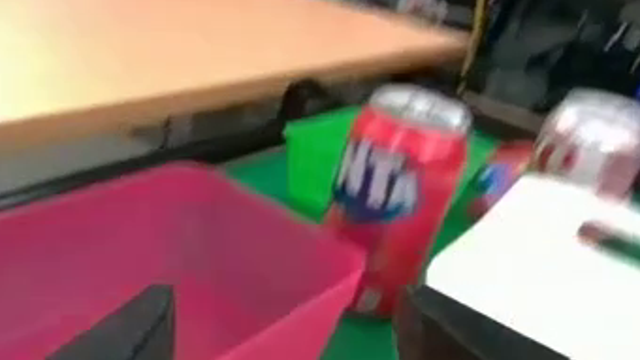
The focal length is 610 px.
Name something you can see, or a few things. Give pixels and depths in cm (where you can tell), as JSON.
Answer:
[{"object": "pink tray", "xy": [112, 300]}, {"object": "red soda can", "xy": [400, 193], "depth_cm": 32.8}]

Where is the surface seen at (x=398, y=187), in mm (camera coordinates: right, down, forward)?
(39, 4, 327)

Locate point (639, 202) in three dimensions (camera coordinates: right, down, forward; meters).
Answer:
(0.310, 0.024, 0.661)

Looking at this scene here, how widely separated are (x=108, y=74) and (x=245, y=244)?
1.144ft

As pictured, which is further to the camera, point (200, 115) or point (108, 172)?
point (200, 115)

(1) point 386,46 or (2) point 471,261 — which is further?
(1) point 386,46

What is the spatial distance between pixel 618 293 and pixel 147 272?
290 millimetres

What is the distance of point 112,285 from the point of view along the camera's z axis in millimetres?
319

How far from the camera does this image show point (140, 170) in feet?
1.473

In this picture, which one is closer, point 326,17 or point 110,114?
point 110,114

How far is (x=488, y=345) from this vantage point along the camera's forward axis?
0.269 ft

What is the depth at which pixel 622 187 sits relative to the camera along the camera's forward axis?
0.442 metres

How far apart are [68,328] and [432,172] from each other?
20.2 centimetres

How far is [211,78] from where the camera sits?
66.6 centimetres

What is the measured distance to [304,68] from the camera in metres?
0.789

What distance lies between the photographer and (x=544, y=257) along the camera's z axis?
1.341 ft

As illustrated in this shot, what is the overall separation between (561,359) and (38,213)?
24.5 centimetres

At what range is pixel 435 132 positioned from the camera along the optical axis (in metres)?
0.323
